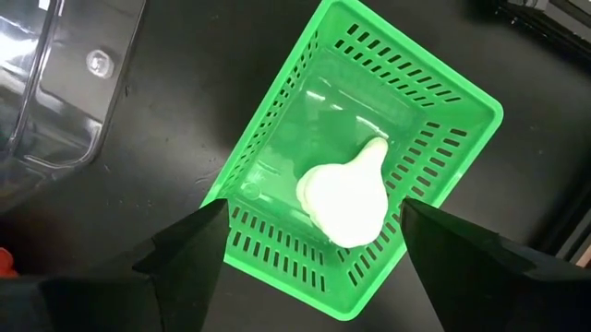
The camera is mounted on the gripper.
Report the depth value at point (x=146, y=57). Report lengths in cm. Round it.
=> Around 20 centimeters.
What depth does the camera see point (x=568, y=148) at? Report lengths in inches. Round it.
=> Point (x=568, y=148) sits about 9 inches away.
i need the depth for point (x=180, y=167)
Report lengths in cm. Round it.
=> I'd estimate 22 centimeters.
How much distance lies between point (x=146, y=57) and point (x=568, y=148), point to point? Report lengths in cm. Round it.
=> My estimate is 32 centimeters.
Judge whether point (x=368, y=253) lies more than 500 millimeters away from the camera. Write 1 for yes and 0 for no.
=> 0
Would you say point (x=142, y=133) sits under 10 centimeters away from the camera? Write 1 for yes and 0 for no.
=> 0
